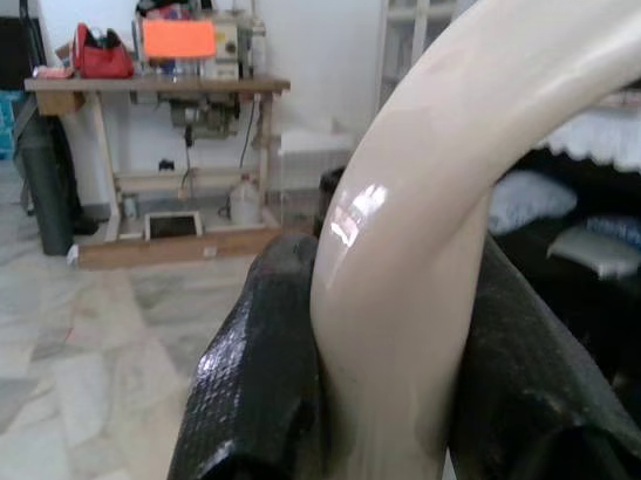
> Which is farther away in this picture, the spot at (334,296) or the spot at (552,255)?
That's the spot at (552,255).
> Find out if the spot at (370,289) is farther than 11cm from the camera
No
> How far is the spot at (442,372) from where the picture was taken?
Roughly 6.4cm.
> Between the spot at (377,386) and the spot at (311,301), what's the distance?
Roughly 1.5cm.
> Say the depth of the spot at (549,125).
About 6.3cm from the camera.
